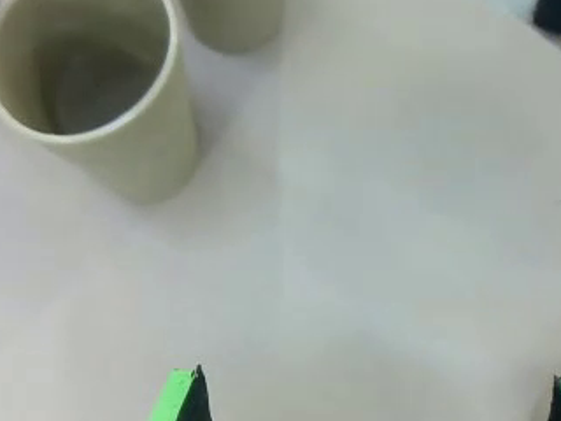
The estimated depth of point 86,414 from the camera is 38.1 cm.
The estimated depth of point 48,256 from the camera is 39.8 cm.
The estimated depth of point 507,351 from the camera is 38.7 cm.
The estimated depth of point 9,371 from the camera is 38.5 cm.
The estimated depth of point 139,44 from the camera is 35.9 cm.
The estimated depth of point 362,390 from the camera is 38.3 cm.
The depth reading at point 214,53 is 42.4 cm.
